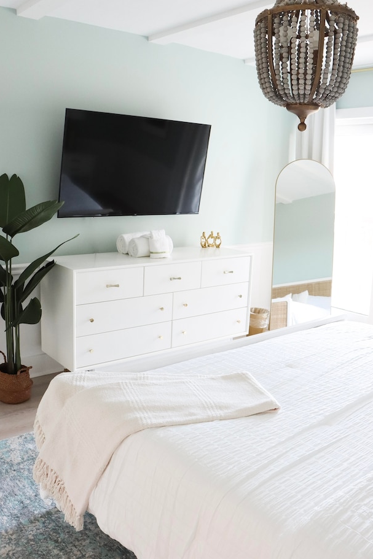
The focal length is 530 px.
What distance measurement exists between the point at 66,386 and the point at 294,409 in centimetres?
81

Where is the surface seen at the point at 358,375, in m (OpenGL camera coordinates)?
(0.70, -0.39, -2.16)

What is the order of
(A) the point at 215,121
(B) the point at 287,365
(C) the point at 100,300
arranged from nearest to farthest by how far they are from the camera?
(B) the point at 287,365, (C) the point at 100,300, (A) the point at 215,121

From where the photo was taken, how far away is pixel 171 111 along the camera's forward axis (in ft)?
13.2

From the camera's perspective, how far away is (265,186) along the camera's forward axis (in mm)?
4850

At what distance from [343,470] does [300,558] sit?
0.36 metres

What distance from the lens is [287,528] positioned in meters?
1.22

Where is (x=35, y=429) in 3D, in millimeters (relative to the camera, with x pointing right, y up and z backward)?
(-559, -559, -1966)

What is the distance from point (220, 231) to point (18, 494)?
283cm

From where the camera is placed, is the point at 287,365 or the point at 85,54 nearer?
the point at 287,365

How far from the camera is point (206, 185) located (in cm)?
435

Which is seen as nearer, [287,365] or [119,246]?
[287,365]

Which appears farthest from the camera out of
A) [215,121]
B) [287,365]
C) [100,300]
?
[215,121]

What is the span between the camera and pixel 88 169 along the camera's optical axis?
3.48 meters

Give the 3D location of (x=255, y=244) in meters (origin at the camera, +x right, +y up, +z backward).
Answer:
(0.63, 0.32, -4.86)

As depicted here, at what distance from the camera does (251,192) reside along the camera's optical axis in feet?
15.5

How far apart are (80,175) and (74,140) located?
23 centimetres

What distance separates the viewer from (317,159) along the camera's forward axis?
4804 millimetres

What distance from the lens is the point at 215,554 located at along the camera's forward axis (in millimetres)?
1304

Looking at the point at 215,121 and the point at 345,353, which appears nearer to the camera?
the point at 345,353

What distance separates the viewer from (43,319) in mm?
3540

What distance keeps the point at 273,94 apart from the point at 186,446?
1038 millimetres

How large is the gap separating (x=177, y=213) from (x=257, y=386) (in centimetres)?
235
